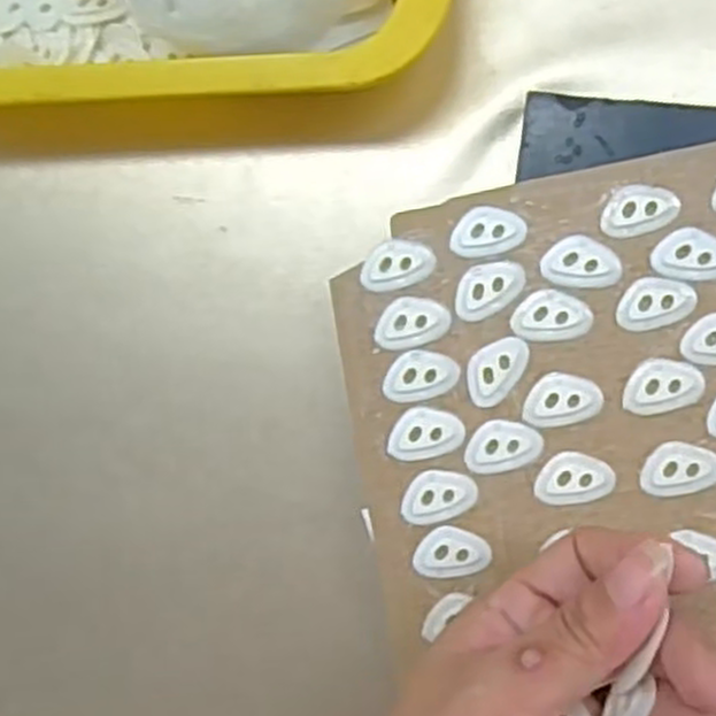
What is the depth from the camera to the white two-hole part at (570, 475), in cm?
29.7
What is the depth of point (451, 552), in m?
0.30
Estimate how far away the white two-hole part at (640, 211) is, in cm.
29.9
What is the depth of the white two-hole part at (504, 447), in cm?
30.0
